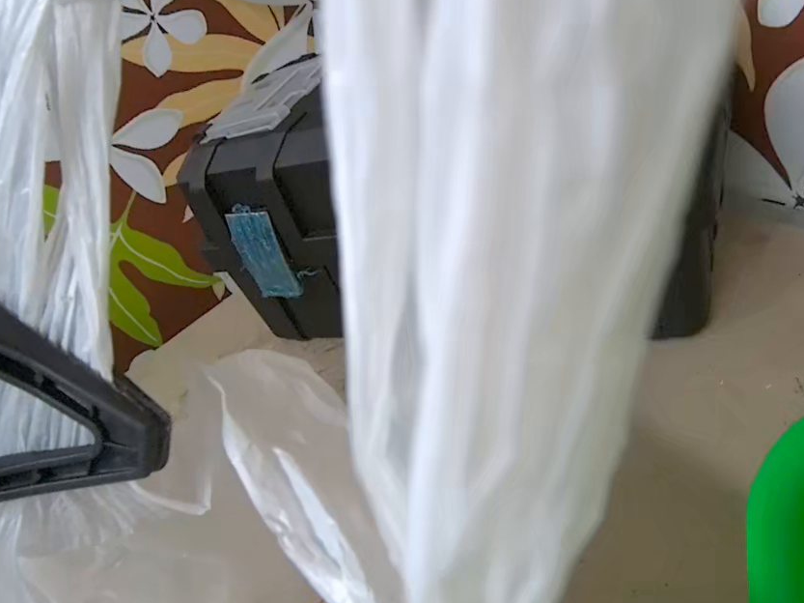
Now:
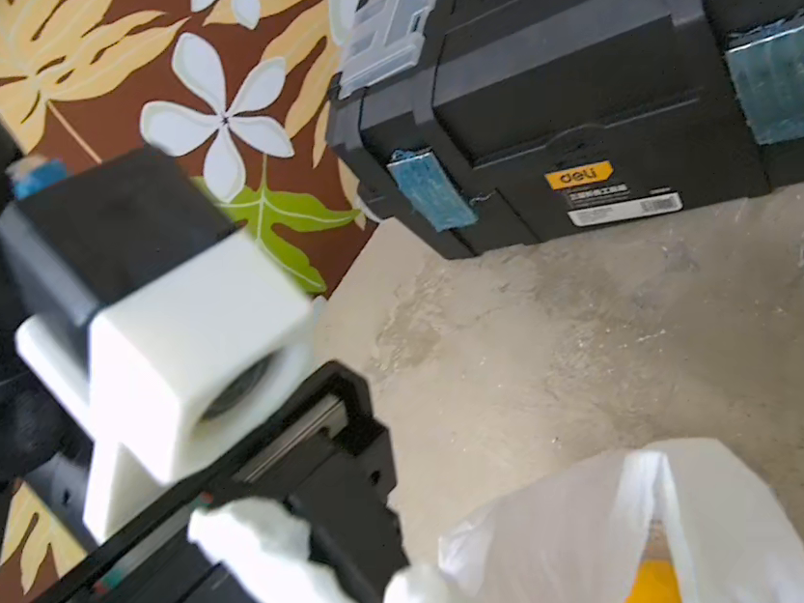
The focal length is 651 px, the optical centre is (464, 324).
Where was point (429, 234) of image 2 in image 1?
[256, 298]
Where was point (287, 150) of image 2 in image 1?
[159, 196]
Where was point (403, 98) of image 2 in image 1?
[251, 154]
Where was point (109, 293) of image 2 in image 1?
moved
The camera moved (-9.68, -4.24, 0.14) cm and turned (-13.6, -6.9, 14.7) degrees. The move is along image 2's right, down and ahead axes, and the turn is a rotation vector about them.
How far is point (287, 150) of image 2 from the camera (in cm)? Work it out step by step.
Same point in image 1: (159, 196)
Lens distortion: small, but non-square pixels can throw off triangulation
Depth ~ 69.0 cm
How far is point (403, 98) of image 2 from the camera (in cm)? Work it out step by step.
Same point in image 1: (251, 154)
Lens distortion: small, but non-square pixels can throw off triangulation
Depth ~ 46.0 cm
